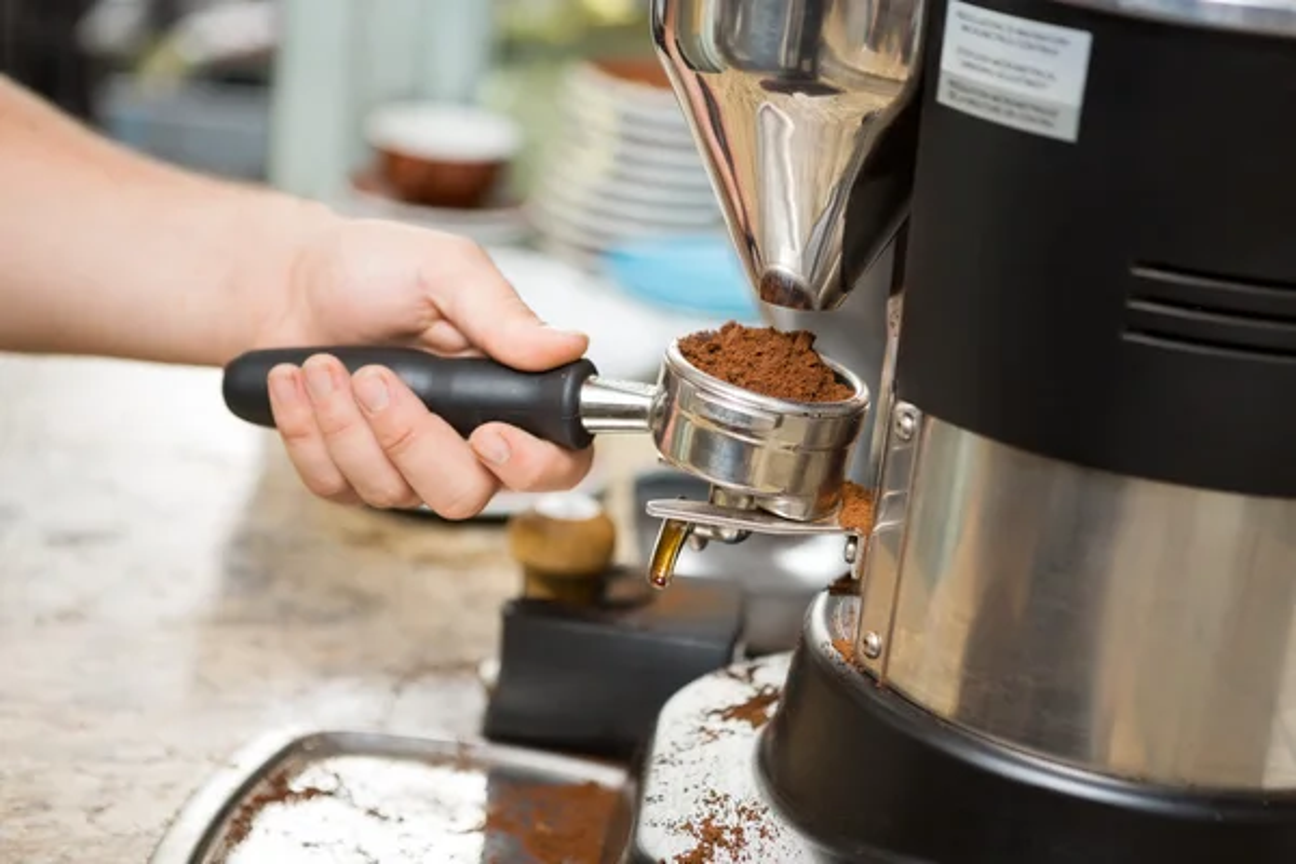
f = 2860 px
The physical length of the ceramic bowl at pixel (441, 152) comes to roughly 0.3 feet.
The scene depth at the ceramic bowl at pixel (441, 152) is 5.9 feet.
